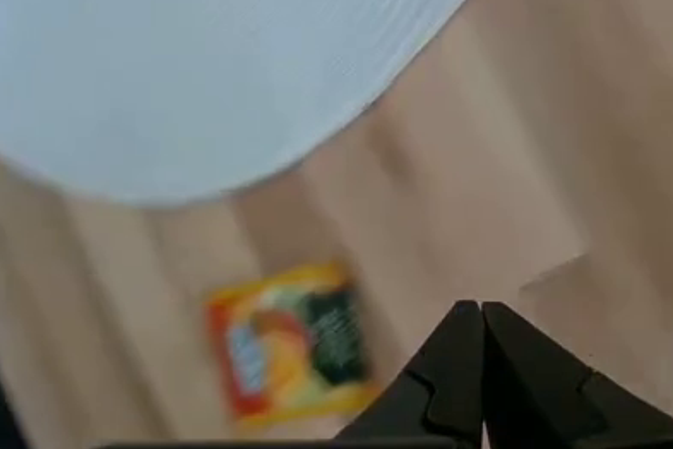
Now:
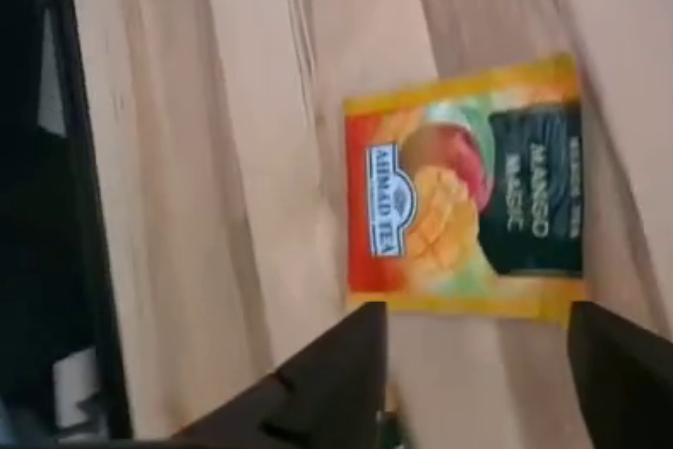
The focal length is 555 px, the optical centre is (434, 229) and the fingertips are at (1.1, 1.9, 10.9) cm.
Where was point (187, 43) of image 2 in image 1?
[61, 261]
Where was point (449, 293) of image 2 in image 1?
[302, 406]
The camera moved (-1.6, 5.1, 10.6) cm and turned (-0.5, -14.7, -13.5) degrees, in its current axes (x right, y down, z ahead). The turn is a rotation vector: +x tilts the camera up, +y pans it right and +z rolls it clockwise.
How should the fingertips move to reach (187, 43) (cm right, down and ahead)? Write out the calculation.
Same point in image 1: (61, 261)
Lens distortion: small
With the camera's turn undone = (61, 261) rotated by (0.5, 14.7, 13.5) degrees = (243, 191)
Disparity in y = 191 - 43 = 148 px
Pixels from centre = 191 - 229 = -38 px
Depth = (focal length × move down - pixels from centre × move ahead) / disparity = (555 × 5.1 - (-38) × 10.6) / 148 = (2830.5 - (-402.8)) / 148 = 3233.3 / 148 = 21.8 cm
Right of the camera = (x - centre x) × depth / focal length = (187 - 434) × 21.8 / 555 = -9.7 cm
Down from the camera = (y - centre y) × depth / focal length = (43 - 229) × 21.8 / 555 = -7.3 cm
From the fingertips = (right, down, depth) - fingertips = (-9.7, -7.3, 21.8) - (1.1, 1.9, 10.9) = (-10.8, -9.2, 10.9) cm
Would closing now pinch that exact spot? no
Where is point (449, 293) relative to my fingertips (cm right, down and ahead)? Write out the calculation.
Same point in image 1: (302, 406)
Lens distortion: small
With the camera's turn undone = (302, 406) rotated by (0.5, 14.7, 13.5) degrees = (410, 377)
Disparity in y = 377 - 293 = 84 px
Pixels from centre = 377 - 229 = 148 px
Depth = (focal length × move down - pixels from centre × move ahead) / disparity = (555 × 5.1 - 148 × 10.6) / 84 = (2830.5 - 1568.8) / 84 = 1261.7 / 84 = 15.0 cm
Right of the camera = (x - centre x) × depth / focal length = (449 - 434) × 15.0 / 555 = 0.4 cm
Down from the camera = (y - centre y) × depth / focal length = (293 - 229) × 15.0 / 555 = 1.7 cm
From the fingertips = (right, down, depth) - fingertips = (0.4, 1.7, 15.0) - (1.1, 1.9, 10.9) = (-0.7, -0.2, 4.1) cm
Would closing now pinch that exact spot? no
